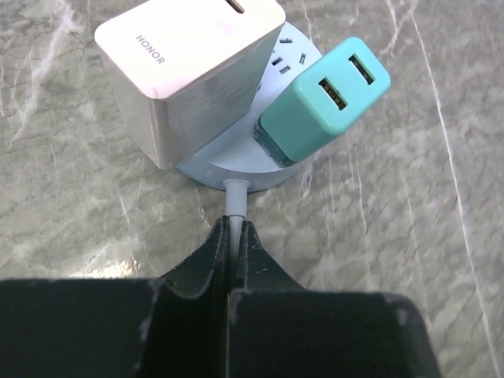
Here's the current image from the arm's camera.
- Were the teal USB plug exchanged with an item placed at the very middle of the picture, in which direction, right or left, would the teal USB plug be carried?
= left
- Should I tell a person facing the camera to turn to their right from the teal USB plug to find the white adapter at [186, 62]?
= yes
